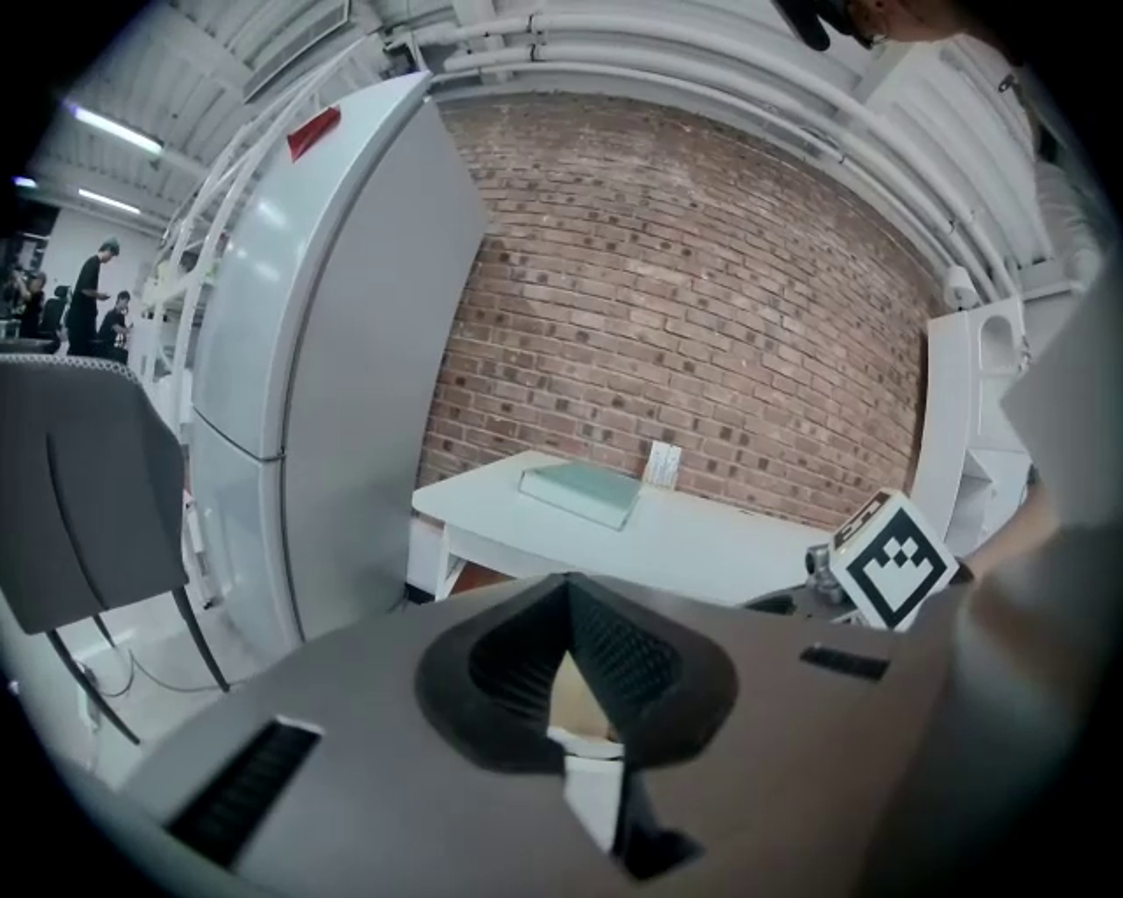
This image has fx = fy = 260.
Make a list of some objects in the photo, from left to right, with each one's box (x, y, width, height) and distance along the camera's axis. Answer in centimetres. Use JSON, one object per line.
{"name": "green folder", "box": [519, 463, 121, 67], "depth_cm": 36.0}
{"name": "white card", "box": [642, 442, 39, 47], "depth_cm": 76.6}

